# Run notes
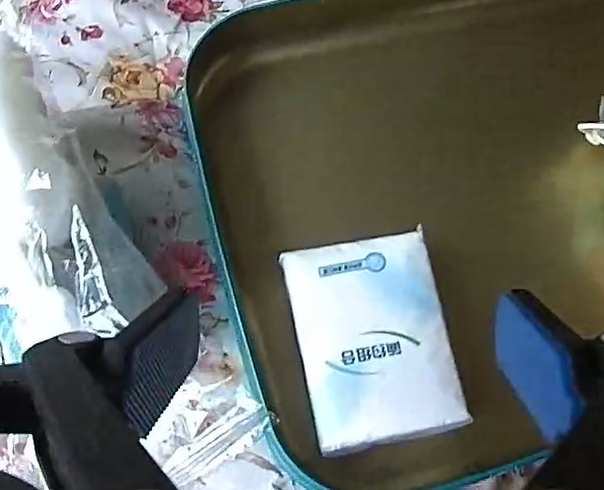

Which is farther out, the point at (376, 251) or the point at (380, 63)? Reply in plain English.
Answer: Between the point at (376, 251) and the point at (380, 63), the greater distance from the camera belongs to the point at (380, 63).
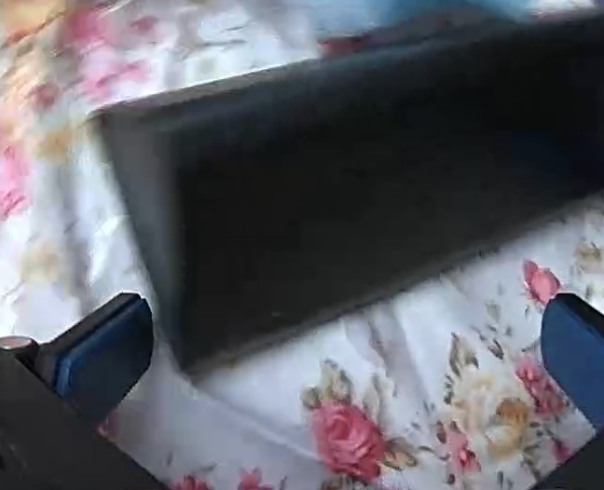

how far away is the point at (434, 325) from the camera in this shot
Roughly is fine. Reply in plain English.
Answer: The point at (434, 325) sits 196 mm from the camera.
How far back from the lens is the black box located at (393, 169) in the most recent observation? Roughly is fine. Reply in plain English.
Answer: Seen from the camera, the black box located at (393, 169) in the most recent observation lies at a depth of 145 mm.
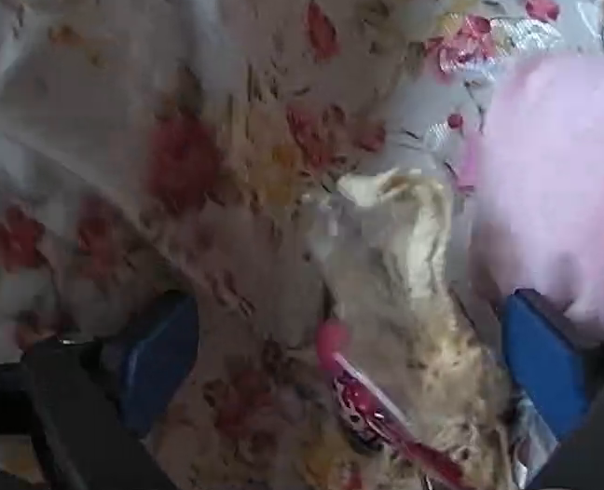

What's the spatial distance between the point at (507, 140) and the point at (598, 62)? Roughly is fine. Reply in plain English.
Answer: A straight line from the point at (507, 140) to the point at (598, 62) would be 31 mm long.
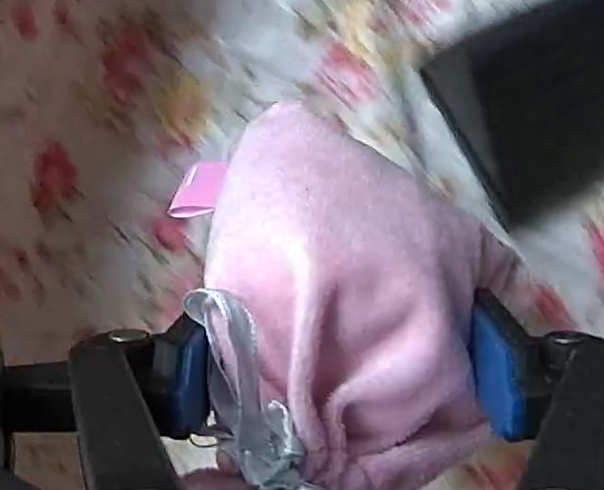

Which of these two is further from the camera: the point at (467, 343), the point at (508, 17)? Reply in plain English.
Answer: Of the point at (467, 343) and the point at (508, 17), the more remote from the camera is the point at (508, 17).
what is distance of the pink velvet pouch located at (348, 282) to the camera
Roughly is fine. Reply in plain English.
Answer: Along the camera's viewing axis, the pink velvet pouch located at (348, 282) is 127 mm out.
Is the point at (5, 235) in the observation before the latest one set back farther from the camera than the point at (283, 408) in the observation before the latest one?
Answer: no
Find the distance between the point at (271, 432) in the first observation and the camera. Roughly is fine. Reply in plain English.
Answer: The range from the camera to the point at (271, 432) in the first observation is 226 mm.
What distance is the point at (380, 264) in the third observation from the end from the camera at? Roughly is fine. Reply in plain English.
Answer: Looking through the camera, the point at (380, 264) in the third observation from the end is about 161 mm away.
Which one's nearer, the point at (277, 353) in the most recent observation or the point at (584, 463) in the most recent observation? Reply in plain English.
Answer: Depth-wise, of the point at (277, 353) in the most recent observation and the point at (584, 463) in the most recent observation, the nearer is the point at (584, 463) in the most recent observation.
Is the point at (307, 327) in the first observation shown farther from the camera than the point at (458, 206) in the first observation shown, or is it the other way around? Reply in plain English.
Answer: Of the point at (307, 327) in the first observation shown and the point at (458, 206) in the first observation shown, the camera is farther from the point at (458, 206) in the first observation shown.
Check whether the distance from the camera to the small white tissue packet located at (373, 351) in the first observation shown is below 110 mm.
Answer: no
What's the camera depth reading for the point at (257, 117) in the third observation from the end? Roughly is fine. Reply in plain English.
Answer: The point at (257, 117) in the third observation from the end is at a depth of 121 mm.
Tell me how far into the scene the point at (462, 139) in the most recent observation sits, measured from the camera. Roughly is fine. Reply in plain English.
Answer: The z-distance from the camera to the point at (462, 139) in the most recent observation is 220 mm.
